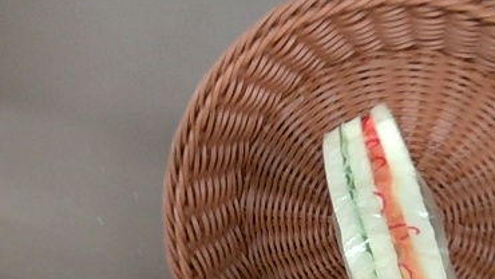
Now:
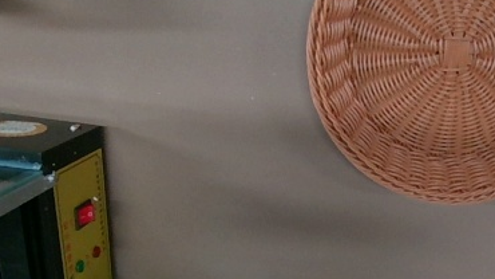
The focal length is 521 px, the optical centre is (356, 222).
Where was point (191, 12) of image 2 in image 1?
[24, 86]
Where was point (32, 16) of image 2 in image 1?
out of view
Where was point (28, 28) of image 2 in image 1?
out of view
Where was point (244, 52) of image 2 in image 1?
[93, 156]
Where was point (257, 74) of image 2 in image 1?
[109, 190]
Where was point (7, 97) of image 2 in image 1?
out of view
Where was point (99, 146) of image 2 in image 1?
out of view
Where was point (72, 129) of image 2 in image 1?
out of view
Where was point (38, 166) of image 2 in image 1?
out of view
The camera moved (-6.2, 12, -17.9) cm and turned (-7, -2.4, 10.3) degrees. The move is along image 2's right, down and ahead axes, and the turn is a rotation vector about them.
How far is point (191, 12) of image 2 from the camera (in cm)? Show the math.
Match in image 1: (24, 86)
Lens distortion: small
Without the rotation = (24, 86) rotated by (7, 2.4, -10.3) degrees = (19, 82)
Disparity in x = 19 - 191 = -172 px
Pixels from centre = 19 - 356 = -337 px
Depth = (focal length · move right - pixels from centre · move ahead) / disparity = (521 · (-6.2) - (-337) · (-17.9)) / (-172) = (-3230.2 - 6032.3) / (-172) = -9262.5 / (-172) = 53.9 cm
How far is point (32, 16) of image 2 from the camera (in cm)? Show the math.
Match in image 1: out of view, so can't triangulate
Estimated depth ≈ 54.4 cm
